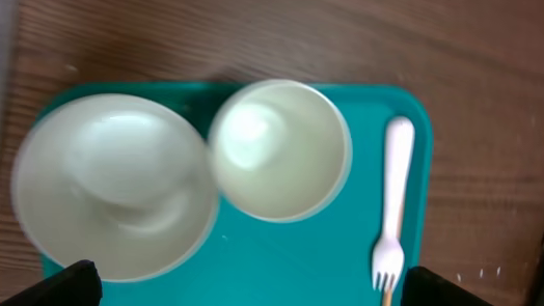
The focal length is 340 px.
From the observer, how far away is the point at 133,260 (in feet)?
0.73

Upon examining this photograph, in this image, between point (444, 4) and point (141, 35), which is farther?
point (444, 4)

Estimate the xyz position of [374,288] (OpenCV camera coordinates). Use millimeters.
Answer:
(94, 126, 314)

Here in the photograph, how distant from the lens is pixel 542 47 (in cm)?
31.3

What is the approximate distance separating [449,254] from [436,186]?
2.91 inches

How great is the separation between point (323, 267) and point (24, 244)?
0.24 metres

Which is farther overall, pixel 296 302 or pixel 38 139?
pixel 296 302

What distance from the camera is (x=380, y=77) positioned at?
281 mm

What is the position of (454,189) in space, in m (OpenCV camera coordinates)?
(0.168, 0.034, 0.319)

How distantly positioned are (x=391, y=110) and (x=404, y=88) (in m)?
0.02

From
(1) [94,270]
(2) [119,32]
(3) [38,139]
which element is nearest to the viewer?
(1) [94,270]

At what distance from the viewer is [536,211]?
1.142 ft

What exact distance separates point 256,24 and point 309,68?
0.05 meters

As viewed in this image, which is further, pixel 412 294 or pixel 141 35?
pixel 141 35

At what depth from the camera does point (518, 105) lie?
319 mm

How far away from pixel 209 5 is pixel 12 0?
127 millimetres

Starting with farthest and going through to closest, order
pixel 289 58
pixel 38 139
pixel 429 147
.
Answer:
pixel 429 147, pixel 289 58, pixel 38 139

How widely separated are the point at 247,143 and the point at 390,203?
0.14 meters

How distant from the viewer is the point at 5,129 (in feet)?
0.72

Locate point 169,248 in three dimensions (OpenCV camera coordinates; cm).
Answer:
(-7.1, 6.6, 22.9)

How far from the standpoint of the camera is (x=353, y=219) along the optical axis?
0.30 metres

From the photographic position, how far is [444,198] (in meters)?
0.32

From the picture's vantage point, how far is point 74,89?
0.23 m
